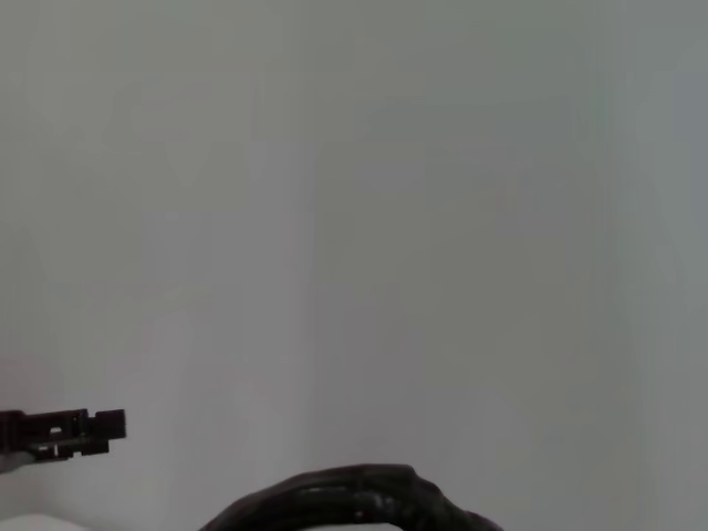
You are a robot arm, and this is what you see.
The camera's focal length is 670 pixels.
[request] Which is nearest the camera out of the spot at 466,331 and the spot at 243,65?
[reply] The spot at 466,331.
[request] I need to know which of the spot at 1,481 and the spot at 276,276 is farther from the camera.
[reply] The spot at 1,481.
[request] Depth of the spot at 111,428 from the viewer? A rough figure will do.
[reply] 412 millimetres.
